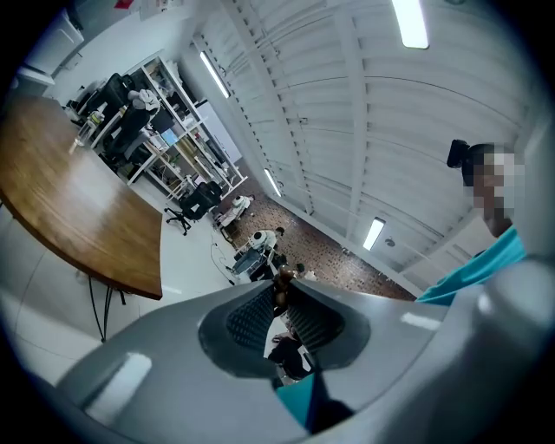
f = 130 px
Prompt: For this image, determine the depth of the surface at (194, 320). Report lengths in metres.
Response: Approximately 0.047 m

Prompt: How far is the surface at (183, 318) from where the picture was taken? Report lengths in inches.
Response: Approximately 1.8 in

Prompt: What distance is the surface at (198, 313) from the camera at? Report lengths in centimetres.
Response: Approximately 5.1 cm

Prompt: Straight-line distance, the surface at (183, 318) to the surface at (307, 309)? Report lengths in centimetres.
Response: Approximately 7.3 cm

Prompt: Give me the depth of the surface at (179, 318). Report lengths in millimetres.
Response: Approximately 45 mm

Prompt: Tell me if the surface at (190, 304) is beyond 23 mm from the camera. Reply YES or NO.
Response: YES

